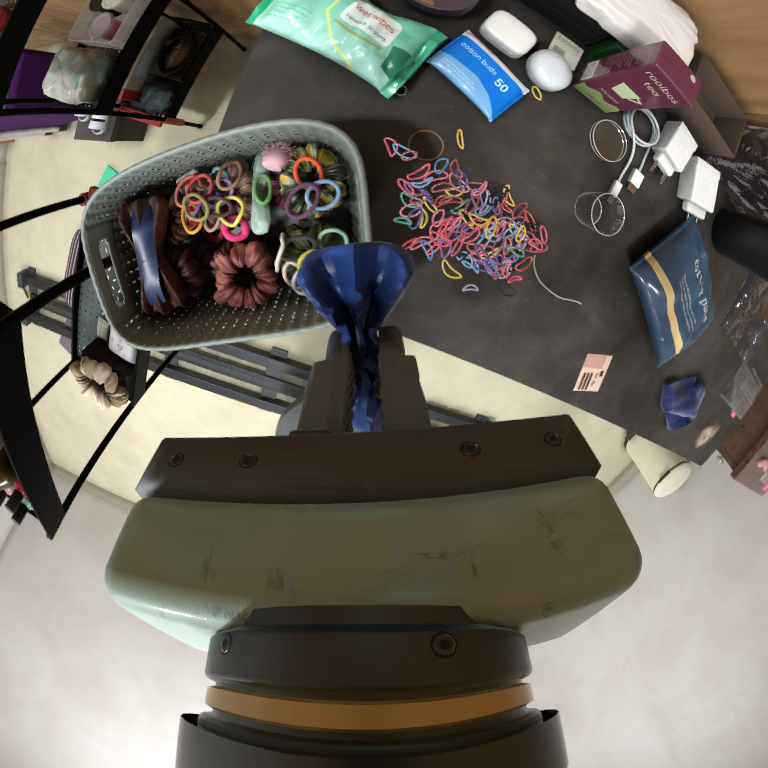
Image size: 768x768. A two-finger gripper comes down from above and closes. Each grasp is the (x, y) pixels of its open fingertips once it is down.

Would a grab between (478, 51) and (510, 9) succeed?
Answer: Yes

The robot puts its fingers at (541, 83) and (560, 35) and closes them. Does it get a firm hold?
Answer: No

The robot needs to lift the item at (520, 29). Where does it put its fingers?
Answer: [[498, 64], [512, 12]]

